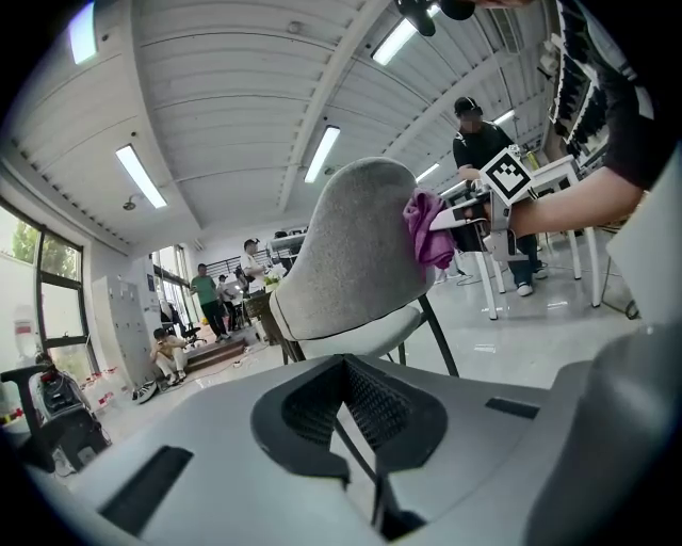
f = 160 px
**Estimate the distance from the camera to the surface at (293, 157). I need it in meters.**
2.337 meters.

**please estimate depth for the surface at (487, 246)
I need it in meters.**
0.203 meters.

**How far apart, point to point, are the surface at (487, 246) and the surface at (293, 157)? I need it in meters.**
3.071 meters.

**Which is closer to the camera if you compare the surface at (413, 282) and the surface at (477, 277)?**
The surface at (413, 282).

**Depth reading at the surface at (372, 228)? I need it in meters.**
0.256 meters.

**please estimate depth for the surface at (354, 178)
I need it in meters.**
0.244 meters.

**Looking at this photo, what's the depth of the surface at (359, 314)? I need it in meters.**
0.268 meters.

